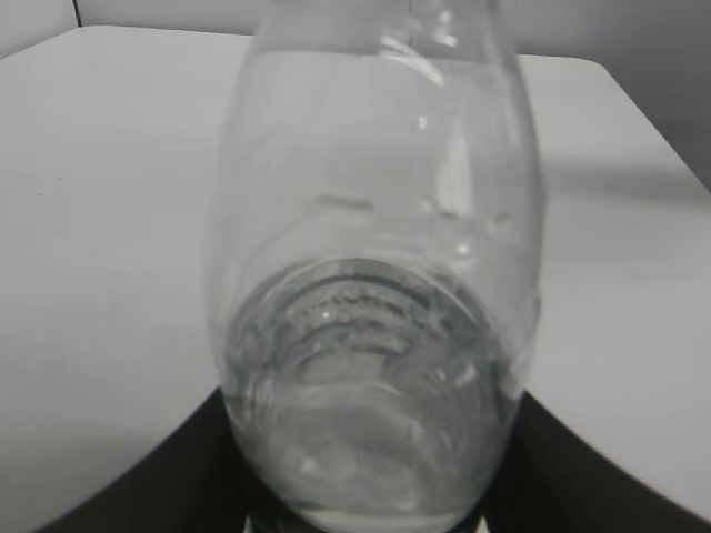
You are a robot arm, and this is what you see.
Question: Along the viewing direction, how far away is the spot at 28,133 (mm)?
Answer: Roughly 325 millimeters.

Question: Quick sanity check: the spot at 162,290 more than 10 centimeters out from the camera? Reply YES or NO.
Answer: YES.

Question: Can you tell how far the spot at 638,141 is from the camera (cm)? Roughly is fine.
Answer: Roughly 42 centimeters.

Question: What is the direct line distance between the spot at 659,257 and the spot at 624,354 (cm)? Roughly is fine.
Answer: Roughly 9 centimeters.

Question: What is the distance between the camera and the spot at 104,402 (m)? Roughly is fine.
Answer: Roughly 0.19 meters.

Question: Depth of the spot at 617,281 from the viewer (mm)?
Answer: Roughly 271 millimeters.

